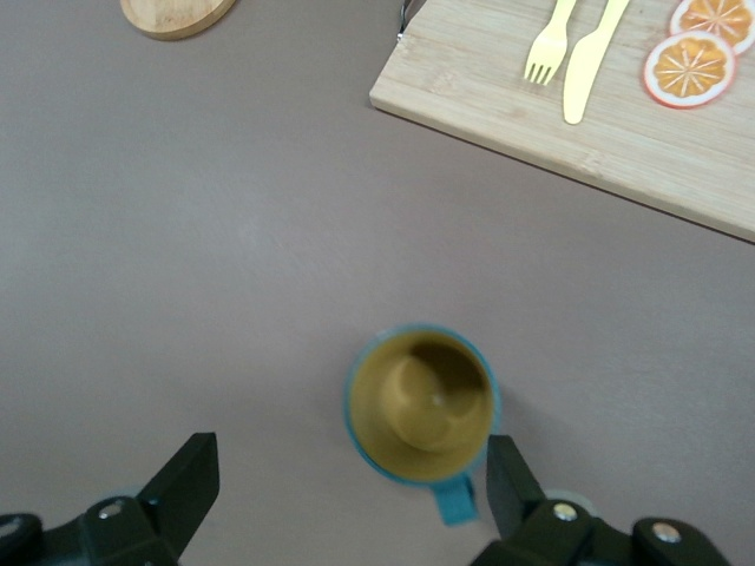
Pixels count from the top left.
Along where the gripper points, the separation between its tips and the cup @ (421, 403) is 0.161 m.
The left/right displacement of the cup @ (421, 403) relative to the tool tip is 0.039 m to the right.
